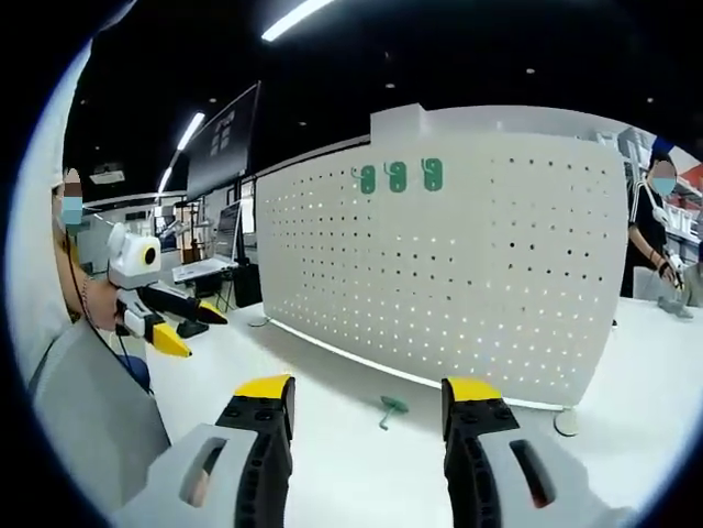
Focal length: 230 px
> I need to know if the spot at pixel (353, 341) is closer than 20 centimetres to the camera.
No.
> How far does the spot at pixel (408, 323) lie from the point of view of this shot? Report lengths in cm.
~34.1 centimetres.
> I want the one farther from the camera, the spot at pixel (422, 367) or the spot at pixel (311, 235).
The spot at pixel (311, 235).
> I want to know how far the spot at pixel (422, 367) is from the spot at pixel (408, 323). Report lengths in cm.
~7.8 centimetres.
